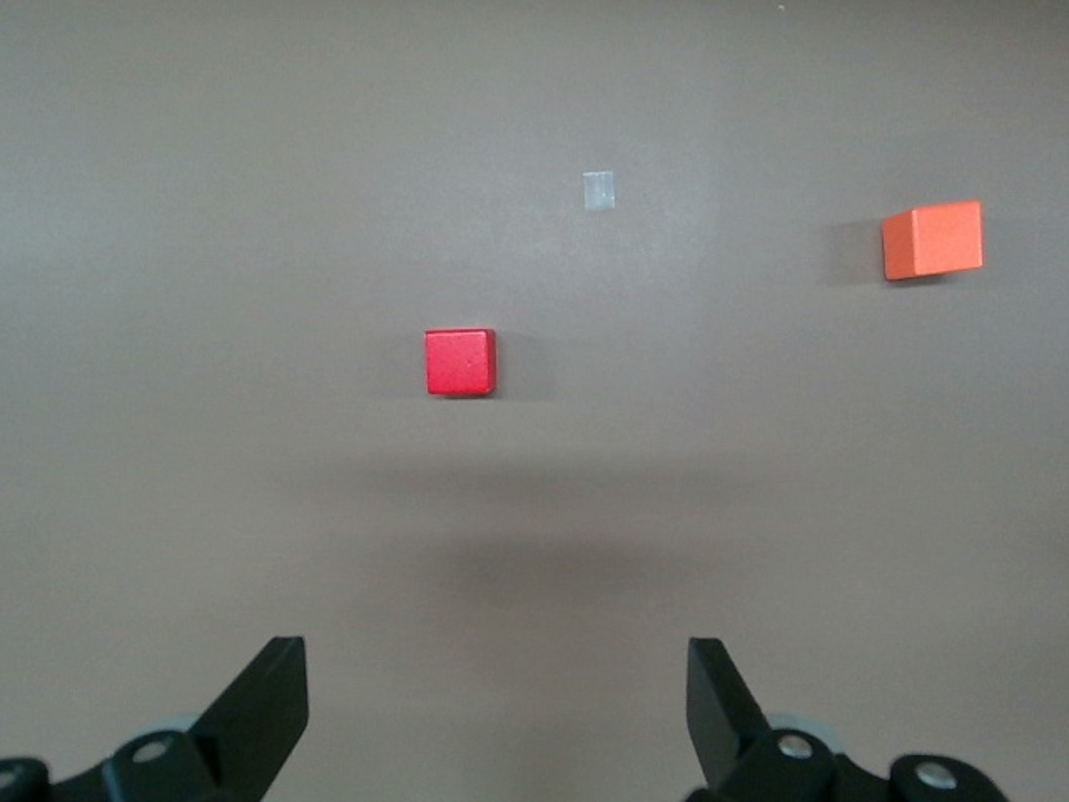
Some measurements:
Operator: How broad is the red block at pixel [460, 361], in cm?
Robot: approx. 5.6 cm
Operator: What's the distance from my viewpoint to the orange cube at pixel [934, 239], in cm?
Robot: approx. 47.3 cm
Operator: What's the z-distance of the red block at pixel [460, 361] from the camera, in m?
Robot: approx. 0.508 m
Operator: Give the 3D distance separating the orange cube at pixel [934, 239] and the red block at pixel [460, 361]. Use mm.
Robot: approx. 366 mm
